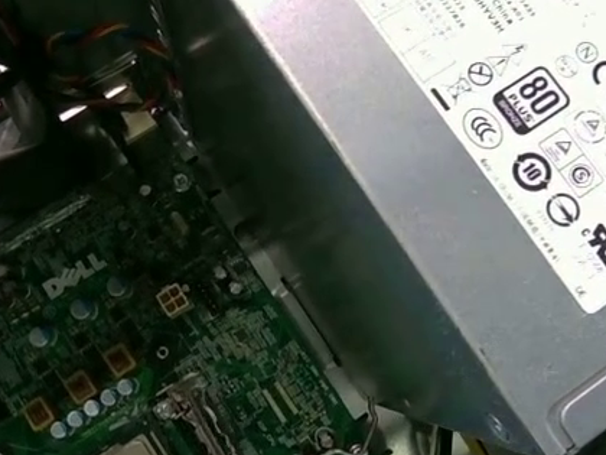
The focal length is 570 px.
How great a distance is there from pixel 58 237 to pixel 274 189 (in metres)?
0.117

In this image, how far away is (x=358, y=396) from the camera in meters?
0.237

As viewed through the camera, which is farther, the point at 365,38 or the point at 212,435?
the point at 212,435

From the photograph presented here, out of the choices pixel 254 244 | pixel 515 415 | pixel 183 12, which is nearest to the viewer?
pixel 515 415

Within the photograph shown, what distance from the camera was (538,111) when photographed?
10.4 centimetres

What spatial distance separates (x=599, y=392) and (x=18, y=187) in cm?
16.5

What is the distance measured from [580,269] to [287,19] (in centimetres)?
6.6

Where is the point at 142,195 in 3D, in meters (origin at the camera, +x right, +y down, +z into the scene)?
(-0.067, -0.013, 0.237)

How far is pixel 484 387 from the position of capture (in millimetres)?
98

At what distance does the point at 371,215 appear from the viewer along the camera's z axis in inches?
3.98

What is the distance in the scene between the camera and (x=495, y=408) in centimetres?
9.9

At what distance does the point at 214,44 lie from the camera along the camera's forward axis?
0.131 meters

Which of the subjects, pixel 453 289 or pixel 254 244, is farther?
pixel 254 244

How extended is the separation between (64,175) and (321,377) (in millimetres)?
124

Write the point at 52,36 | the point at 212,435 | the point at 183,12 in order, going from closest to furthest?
the point at 183,12 → the point at 52,36 → the point at 212,435

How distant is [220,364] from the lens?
0.225m

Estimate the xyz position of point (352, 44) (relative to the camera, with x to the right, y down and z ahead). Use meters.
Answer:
(0.009, -0.032, 0.104)

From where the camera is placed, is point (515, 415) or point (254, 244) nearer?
point (515, 415)

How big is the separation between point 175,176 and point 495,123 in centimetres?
16.3

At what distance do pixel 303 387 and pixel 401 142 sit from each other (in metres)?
0.150

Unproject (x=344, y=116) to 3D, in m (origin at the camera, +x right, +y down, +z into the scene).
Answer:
(0.007, -0.019, 0.101)

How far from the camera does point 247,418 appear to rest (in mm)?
222

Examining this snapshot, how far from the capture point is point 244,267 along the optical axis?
23.5cm
